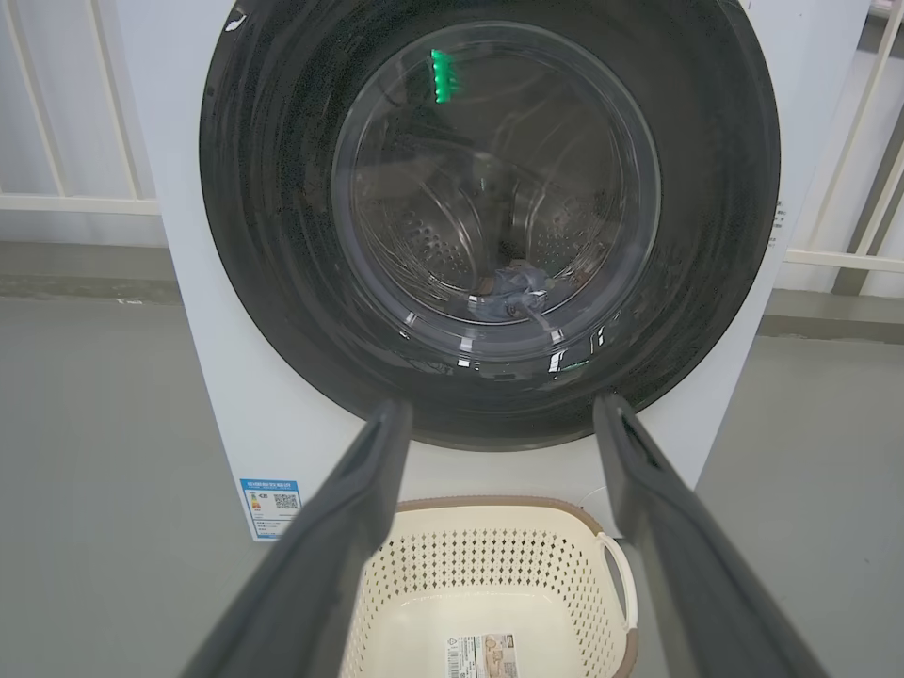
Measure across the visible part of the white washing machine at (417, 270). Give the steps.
Real span ≈ 55.1 cm
Edge pixels: (176, 270), (776, 270)
Span in pixels = 776 - 176 = 600 px
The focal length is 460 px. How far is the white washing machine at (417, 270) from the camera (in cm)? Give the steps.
Distance = focal length * real span / span in pixels = 460 * 55.1 / 600 = 42.2 cm
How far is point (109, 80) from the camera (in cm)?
100.1
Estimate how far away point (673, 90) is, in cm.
33.8
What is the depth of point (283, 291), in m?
0.383
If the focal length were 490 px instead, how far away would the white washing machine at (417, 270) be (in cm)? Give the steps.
Distance = focal length * real span / span in pixels = 490 * 55.1 / 600 = 45.0 cm
